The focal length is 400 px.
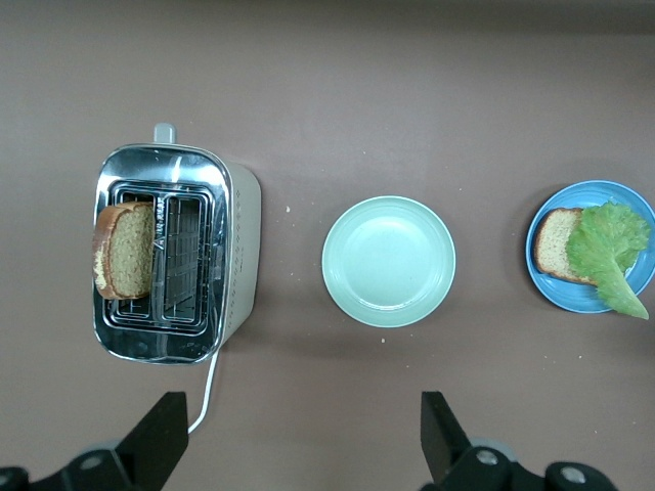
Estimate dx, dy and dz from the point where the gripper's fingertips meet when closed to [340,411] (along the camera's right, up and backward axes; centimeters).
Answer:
(2.5, -20.1, -47.8)

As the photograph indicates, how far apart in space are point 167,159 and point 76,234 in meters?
0.310

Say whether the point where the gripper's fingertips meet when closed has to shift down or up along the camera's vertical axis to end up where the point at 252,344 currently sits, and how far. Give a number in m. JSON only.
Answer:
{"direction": "down", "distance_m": 0.089}

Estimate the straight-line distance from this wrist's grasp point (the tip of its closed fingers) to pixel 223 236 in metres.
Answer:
0.300

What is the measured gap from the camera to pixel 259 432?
65.0 cm

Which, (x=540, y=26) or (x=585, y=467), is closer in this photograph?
(x=585, y=467)

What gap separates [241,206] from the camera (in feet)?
1.572

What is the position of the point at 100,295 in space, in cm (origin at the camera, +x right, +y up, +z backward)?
(-25.8, -5.0, -44.1)

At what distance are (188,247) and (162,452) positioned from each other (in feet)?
1.242

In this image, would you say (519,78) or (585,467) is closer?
(585,467)

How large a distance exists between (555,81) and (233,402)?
704 millimetres

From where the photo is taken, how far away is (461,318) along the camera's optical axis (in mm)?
621

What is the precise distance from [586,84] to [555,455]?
1.917ft

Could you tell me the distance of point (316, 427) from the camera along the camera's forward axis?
25.46 inches

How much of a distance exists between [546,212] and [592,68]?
0.728 ft

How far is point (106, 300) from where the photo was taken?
442 mm

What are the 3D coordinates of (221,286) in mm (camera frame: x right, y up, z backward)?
(-121, -41, -440)

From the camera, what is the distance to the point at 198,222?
0.489 m

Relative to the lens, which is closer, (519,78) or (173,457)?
(173,457)

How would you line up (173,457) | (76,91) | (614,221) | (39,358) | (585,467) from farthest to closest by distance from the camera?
(39,358), (76,91), (614,221), (173,457), (585,467)

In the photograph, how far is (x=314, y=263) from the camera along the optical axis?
2.029 feet

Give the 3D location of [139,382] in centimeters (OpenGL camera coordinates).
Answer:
(-31.5, -21.7, -64.7)

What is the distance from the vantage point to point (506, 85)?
58.4 cm

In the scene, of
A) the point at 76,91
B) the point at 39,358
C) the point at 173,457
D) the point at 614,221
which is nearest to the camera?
the point at 173,457

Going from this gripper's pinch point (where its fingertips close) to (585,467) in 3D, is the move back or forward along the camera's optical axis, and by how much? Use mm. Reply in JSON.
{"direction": "back", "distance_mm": 67}

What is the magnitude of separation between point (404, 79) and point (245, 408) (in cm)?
57.5

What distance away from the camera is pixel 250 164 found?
60.5 cm
